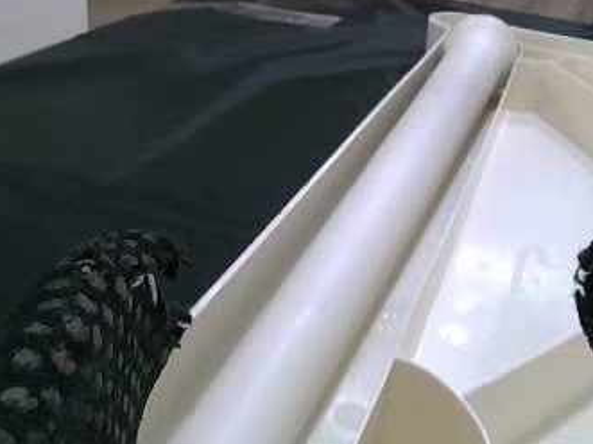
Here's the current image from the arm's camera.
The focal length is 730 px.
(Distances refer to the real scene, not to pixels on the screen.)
est. distance the point at <117, 215> to the point at <86, 348>:
24 cm.
farther from camera (the point at <85, 344> vs the point at <203, 24>):
The point at <203, 24>.
Euclidean distance the point at <249, 68> to the point at <117, 346>:
43 cm.
closer one (the point at <117, 215>, the point at <249, 68>):
The point at <117, 215>.
direct distance the point at <203, 24>–the point at <49, 192>:
30 cm.
